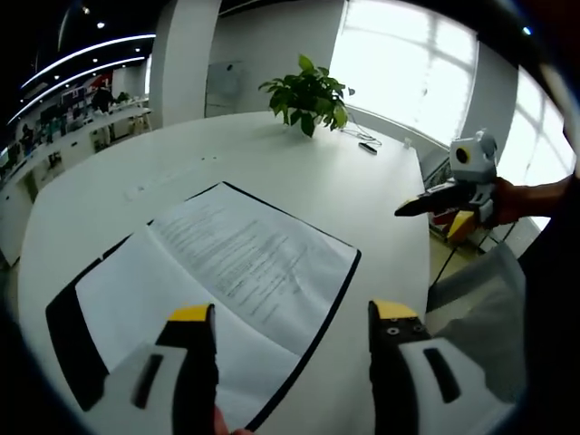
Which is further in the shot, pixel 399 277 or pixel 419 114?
pixel 419 114

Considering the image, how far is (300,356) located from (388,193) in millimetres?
489

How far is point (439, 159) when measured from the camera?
0.716 metres

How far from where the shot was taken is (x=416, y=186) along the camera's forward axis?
622 millimetres

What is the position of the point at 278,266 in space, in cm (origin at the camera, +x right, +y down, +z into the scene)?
(-1.7, 6.5, 24.5)

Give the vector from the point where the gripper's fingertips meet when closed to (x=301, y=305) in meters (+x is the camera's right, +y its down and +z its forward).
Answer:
(0.007, 0.044, 0.090)

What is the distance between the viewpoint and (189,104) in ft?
7.056

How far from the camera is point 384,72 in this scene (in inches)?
61.85

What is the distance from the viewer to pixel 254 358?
0.493 feet

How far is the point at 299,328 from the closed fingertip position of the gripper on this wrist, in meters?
0.093

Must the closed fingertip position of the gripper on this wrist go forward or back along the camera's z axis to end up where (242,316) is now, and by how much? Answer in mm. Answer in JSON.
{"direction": "forward", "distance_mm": 69}

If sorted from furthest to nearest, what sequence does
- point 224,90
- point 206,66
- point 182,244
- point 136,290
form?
point 224,90
point 206,66
point 182,244
point 136,290

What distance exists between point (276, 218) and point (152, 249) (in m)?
0.210

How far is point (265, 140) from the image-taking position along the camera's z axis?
67.7cm

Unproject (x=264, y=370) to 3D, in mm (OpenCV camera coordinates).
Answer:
(-27, 151, 142)

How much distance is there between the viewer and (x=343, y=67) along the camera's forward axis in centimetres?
177.3

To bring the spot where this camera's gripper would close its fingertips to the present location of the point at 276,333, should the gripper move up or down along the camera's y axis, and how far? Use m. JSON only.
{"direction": "down", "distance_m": 0.065}

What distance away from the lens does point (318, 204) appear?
1.290 feet

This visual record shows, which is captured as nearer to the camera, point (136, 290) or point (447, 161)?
point (136, 290)

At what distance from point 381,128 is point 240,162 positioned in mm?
2073

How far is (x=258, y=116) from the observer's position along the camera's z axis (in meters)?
1.121

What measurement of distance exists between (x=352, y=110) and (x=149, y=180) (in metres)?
2.300

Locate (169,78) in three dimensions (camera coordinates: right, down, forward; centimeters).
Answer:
(-160.4, -183.2, 160.3)

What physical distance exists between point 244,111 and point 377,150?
101.15 inches

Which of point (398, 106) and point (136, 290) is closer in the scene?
point (136, 290)

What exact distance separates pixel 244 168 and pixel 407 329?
18.77 inches

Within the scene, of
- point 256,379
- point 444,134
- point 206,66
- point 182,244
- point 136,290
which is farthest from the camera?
point 206,66
